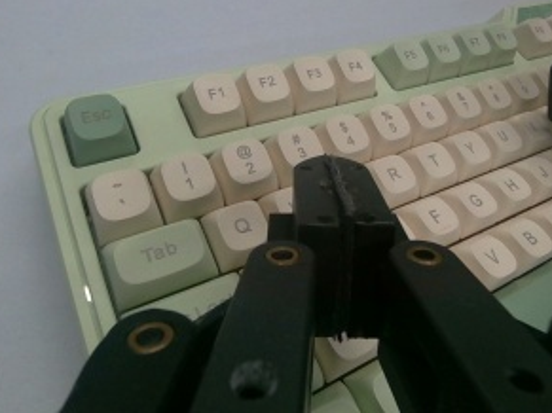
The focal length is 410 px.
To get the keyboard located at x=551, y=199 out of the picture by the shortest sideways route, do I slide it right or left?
Right.
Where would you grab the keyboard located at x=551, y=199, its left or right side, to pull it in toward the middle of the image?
Left.
